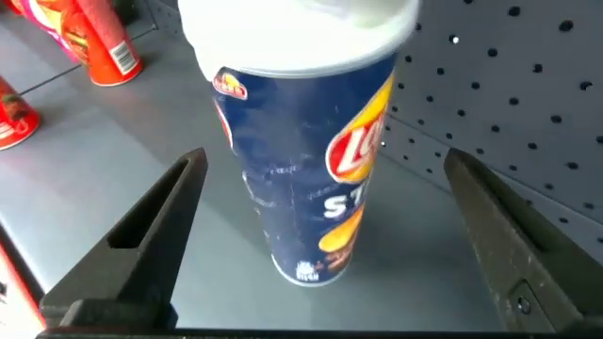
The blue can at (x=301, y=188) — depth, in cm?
12.4
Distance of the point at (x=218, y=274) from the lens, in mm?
248
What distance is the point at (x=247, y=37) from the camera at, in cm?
7.6
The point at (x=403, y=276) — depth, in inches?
9.7
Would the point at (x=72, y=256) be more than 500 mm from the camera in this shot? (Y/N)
N.
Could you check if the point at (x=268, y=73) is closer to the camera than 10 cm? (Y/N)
Y.
